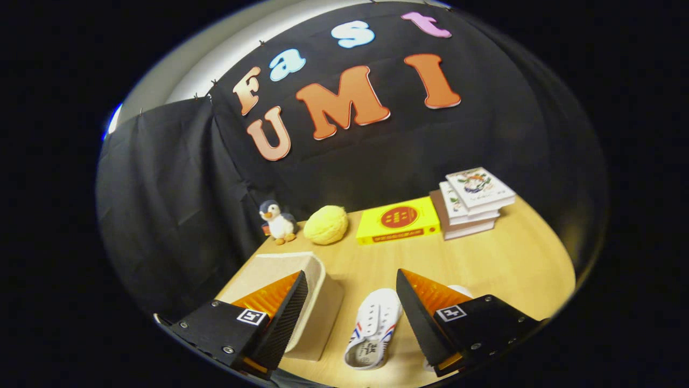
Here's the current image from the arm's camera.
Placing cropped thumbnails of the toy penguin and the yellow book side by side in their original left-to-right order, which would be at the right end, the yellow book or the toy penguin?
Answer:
the yellow book
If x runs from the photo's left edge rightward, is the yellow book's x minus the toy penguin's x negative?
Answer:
no
